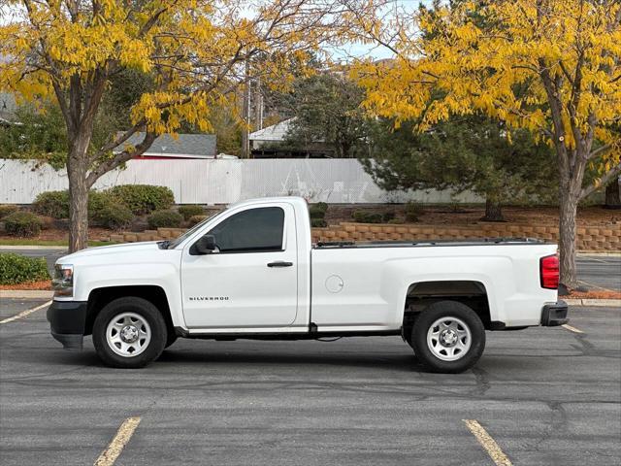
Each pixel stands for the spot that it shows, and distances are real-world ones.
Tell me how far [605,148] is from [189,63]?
8562mm

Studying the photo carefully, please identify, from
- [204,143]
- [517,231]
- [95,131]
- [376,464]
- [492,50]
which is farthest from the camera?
[204,143]

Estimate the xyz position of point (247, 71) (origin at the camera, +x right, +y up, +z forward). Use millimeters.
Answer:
(-1208, 3119, 16547)

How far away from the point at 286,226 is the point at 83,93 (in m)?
11.3

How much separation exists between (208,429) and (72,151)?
10.9 metres

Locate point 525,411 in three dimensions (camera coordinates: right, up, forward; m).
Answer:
(1.99, -1.65, 7.93)

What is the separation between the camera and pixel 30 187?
36.6m

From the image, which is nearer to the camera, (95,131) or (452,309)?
(452,309)

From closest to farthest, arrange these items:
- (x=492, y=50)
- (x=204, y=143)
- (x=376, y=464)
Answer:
(x=376, y=464)
(x=492, y=50)
(x=204, y=143)

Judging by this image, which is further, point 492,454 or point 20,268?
point 20,268

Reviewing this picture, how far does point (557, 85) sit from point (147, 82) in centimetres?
1533

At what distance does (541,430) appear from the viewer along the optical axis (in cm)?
723

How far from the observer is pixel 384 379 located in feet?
30.4

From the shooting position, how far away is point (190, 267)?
30.9 feet

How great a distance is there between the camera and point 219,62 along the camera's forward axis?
1598cm

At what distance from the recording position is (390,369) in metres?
9.81

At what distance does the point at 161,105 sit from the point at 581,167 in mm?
8301

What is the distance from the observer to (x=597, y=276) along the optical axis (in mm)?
21484

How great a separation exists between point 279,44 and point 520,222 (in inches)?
681

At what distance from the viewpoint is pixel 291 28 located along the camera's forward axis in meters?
16.0

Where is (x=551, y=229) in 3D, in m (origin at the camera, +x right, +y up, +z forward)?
(8.22, 0.12, 29.22)

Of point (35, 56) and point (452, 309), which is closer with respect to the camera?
point (452, 309)

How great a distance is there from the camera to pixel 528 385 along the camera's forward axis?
29.8 ft
